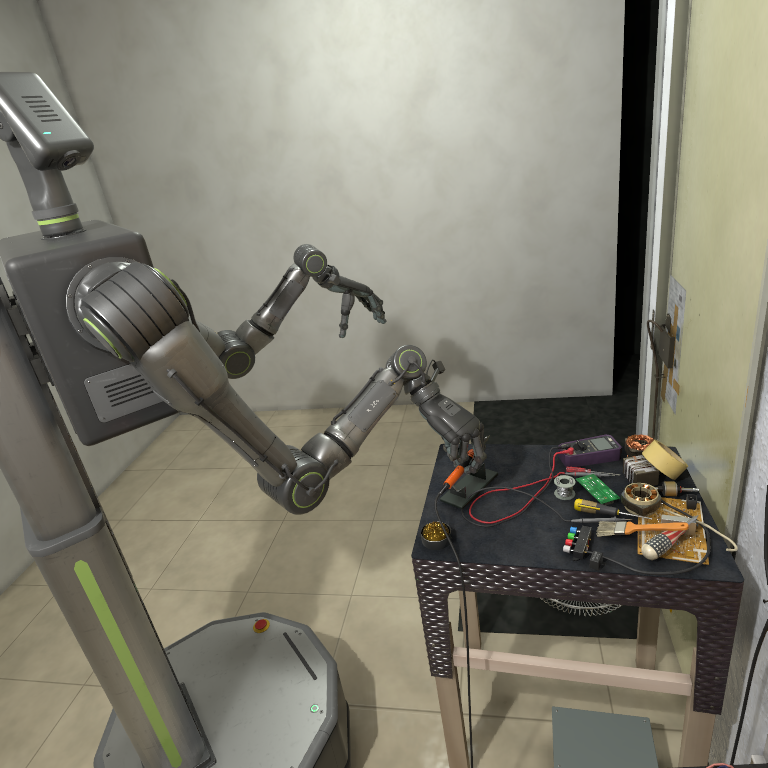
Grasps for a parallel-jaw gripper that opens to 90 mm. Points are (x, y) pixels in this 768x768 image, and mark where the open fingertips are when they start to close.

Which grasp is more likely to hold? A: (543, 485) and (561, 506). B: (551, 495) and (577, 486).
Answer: B

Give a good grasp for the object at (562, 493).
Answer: [[549, 490], [580, 492]]

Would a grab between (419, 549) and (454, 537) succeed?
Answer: Yes

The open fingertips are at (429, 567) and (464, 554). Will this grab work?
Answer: No

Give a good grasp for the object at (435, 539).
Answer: [[417, 544], [451, 533]]

